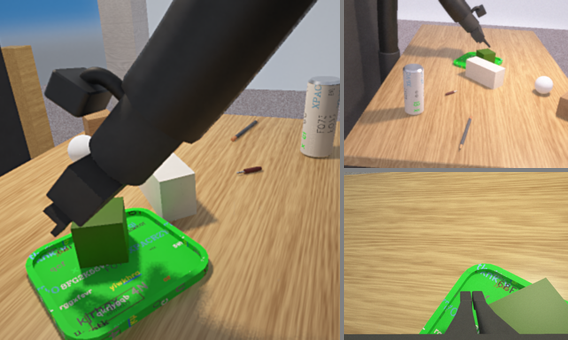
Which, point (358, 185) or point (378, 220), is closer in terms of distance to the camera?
point (378, 220)

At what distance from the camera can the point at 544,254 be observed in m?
0.21

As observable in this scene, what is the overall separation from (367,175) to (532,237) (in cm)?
38.2

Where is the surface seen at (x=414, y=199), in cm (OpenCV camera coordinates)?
(-7.8, -10.6, 31.1)

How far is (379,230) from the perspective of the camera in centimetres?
28.0

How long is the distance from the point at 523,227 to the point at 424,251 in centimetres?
14.7

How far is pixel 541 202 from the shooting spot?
258 mm

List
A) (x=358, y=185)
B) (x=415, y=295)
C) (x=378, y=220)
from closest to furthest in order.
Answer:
(x=415, y=295), (x=378, y=220), (x=358, y=185)

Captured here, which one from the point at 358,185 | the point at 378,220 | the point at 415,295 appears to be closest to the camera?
the point at 415,295

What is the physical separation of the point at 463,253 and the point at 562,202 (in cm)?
17.0

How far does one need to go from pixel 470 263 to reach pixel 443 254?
41 millimetres

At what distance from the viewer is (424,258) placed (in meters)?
0.24

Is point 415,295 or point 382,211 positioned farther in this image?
point 382,211

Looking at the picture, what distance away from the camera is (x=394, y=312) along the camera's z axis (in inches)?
7.90

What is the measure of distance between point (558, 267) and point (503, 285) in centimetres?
7.2

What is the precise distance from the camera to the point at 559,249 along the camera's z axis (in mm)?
212

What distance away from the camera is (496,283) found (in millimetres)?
197

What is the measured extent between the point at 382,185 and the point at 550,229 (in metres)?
0.33

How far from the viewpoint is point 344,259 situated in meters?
0.26

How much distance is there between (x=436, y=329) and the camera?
0.18 metres

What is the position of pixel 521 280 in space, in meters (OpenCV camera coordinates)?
(0.073, 0.028, 0.186)

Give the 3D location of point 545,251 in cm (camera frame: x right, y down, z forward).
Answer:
(11.5, -0.6, 21.3)
